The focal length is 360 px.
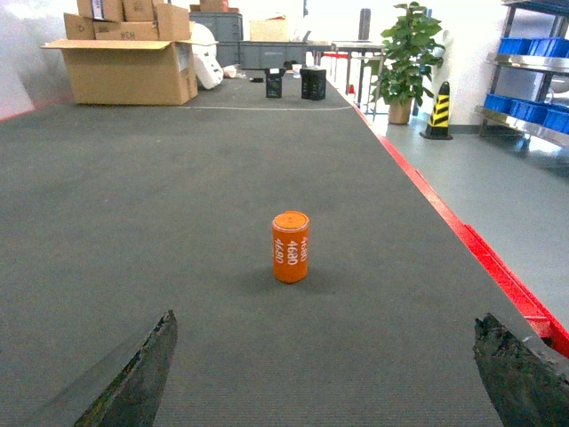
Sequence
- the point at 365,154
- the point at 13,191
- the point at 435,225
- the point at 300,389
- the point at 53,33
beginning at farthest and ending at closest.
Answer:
1. the point at 53,33
2. the point at 365,154
3. the point at 13,191
4. the point at 435,225
5. the point at 300,389

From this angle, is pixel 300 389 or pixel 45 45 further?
pixel 45 45

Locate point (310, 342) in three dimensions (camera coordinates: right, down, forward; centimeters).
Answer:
(2.2, 12.6, 37.0)

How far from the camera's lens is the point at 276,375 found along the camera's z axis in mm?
334

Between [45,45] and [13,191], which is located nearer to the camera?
[13,191]

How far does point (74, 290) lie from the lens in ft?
1.438

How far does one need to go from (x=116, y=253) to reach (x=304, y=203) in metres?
0.332

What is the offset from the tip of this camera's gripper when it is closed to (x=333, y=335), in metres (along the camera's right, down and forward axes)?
(0.038, 0.100, 0.276)

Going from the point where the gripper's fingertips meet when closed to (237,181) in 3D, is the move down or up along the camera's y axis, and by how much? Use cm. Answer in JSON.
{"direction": "up", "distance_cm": 10.6}

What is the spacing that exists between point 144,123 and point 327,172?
30.02 inches

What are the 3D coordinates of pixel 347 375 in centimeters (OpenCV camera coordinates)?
(5.4, 14.6, 33.4)

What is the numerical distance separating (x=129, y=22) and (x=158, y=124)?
0.546 m

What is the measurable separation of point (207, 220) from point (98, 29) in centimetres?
129.8

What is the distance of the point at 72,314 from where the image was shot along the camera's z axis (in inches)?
15.82

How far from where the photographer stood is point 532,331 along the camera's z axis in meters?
0.388

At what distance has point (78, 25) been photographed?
1.439 meters

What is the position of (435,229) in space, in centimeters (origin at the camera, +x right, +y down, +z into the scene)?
(24.0, 1.6, 58.6)

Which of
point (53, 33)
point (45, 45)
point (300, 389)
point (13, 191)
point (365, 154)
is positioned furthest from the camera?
point (53, 33)

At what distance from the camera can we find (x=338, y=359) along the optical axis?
350mm

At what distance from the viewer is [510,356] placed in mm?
82

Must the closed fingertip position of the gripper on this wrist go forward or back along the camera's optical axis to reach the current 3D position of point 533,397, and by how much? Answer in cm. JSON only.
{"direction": "back", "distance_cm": 2.5}

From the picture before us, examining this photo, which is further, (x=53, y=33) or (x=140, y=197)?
(x=53, y=33)

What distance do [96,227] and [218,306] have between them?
30.1cm

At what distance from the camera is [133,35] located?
1440 millimetres

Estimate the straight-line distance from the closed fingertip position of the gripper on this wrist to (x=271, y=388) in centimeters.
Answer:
25.8

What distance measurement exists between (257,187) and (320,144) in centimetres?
35.6

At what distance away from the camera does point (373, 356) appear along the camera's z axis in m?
0.354
